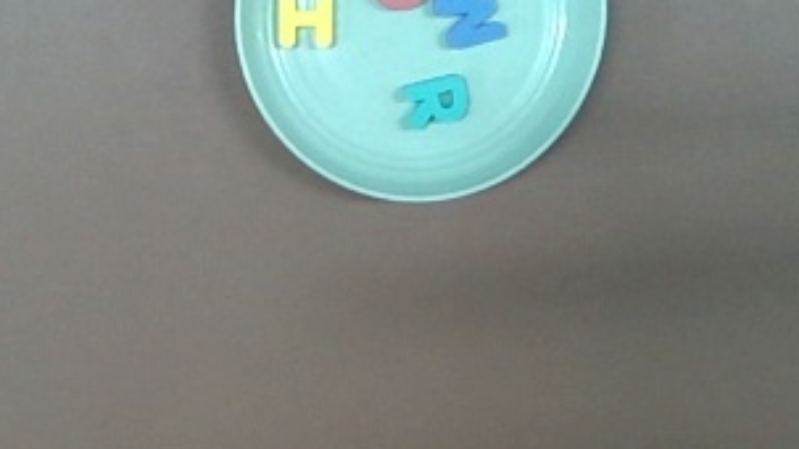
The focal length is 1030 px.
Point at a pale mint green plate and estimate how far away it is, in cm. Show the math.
Location: (399, 114)
Edge pixels: (236, 11), (605, 11)
Size in pixels = 605 - 236 = 369 px
Real size ≈ 19.9 cm
Distance from the camera = focal length · real size / size in pixels = 1030 · 19.9 / 369 = 55.5 cm
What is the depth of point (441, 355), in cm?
61.2
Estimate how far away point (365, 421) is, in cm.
62.0
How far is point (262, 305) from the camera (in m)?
0.606
